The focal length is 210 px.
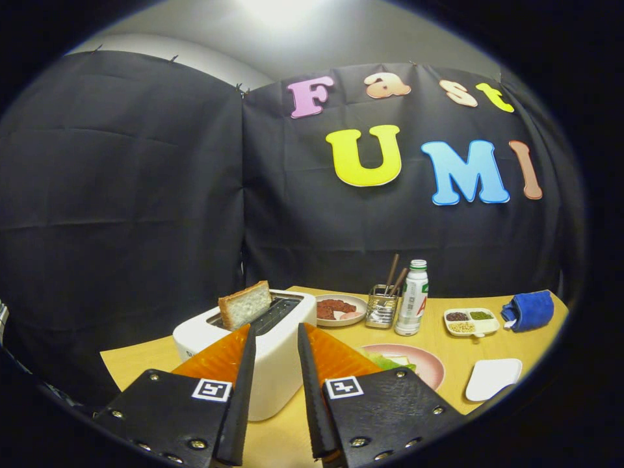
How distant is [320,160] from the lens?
2.950 feet

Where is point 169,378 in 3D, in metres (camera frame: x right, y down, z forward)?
(-0.053, 0.066, 0.050)

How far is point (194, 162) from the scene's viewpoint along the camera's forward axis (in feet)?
2.60

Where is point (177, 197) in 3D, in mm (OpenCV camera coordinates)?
(-538, -177, 728)

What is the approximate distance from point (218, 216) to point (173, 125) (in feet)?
1.82

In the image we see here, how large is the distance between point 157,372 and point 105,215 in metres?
0.77

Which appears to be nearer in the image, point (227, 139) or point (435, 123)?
point (435, 123)

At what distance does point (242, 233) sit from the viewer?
1.04 meters

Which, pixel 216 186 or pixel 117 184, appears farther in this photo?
pixel 216 186

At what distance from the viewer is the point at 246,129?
3.445ft

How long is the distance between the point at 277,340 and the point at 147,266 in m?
0.71

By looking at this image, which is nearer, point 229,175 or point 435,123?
point 435,123

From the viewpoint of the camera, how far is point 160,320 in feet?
2.04

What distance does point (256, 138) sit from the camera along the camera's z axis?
3.363ft

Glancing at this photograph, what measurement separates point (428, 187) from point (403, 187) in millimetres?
103

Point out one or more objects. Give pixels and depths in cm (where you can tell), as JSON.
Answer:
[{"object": "white tray", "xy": [491, 378]}, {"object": "pink plate", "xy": [428, 366], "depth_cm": 27.0}, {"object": "white toaster", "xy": [272, 351], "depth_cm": 17.2}]

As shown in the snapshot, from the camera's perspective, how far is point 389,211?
788mm

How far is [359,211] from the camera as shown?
0.83 meters
